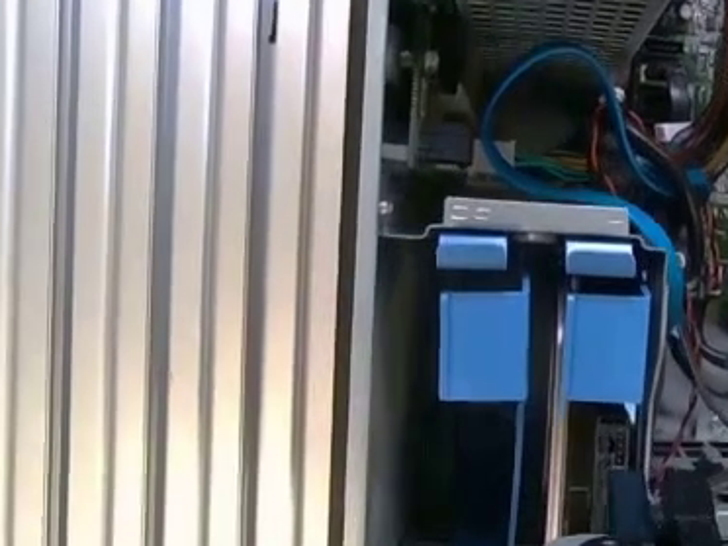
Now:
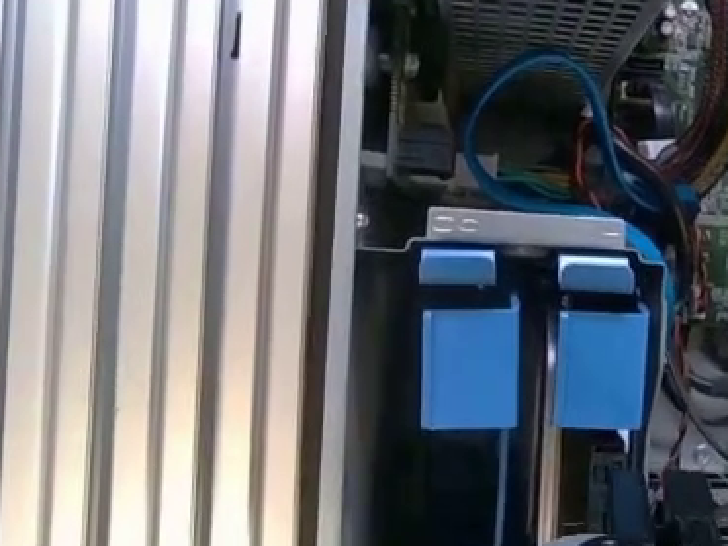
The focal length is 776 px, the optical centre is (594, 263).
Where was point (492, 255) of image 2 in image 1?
[504, 241]
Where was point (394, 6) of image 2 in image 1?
[414, 6]
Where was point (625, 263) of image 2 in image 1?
[628, 249]
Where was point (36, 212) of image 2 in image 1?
[93, 191]
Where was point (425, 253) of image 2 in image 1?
[443, 239]
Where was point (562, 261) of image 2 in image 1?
[569, 247]
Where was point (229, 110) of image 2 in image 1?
[268, 94]
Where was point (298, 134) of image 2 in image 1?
[333, 116]
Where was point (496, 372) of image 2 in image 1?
[507, 350]
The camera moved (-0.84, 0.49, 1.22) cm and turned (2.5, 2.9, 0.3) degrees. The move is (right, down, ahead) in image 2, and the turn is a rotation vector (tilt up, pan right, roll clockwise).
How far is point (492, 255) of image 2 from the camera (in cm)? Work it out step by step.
Same point in image 1: (504, 241)
Lens distortion: small
Without the rotation = (504, 241) rotated by (-2.5, -2.9, -0.3) degrees = (464, 275)
Shift in x = 464 − 492 = -28 px
Pixels from centre = 464 − 594 = -130 px
Depth = (focal length × move right − pixels from centre × move ahead) ÷ shift = (776 × (-0.84) − (-130) × 1.22) ÷ (-28) = (-651.84 − (-158.6)) ÷ (-28) = -493.24 ÷ (-28) = 17.6 cm
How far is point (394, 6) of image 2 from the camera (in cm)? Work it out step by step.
Same point in image 1: (414, 6)
Lens distortion: small
Without the rotation = (414, 6) rotated by (-2.5, -2.9, -0.3) degrees = (374, 41)
Shift in y = 41 − 6 = 35 px
Pixels from centre = 41 − 263 = -222 px
Depth = (focal length × move down − pixels from centre × move ahead) ÷ shift = (776 × 0.49 − (-222) × 1.22) ÷ 35 = (380.24 − (-270.84)) ÷ 35 = 651.08 ÷ 35 = 18.6 cm
